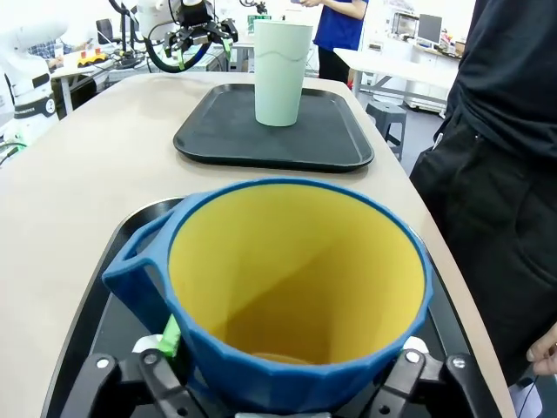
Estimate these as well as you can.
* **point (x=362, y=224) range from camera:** 0.12 m
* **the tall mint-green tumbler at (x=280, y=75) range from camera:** 0.42 m
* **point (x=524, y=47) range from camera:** 0.22 m
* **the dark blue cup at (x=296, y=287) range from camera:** 0.15 m
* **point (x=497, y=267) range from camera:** 0.31 m
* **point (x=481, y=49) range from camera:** 0.30 m
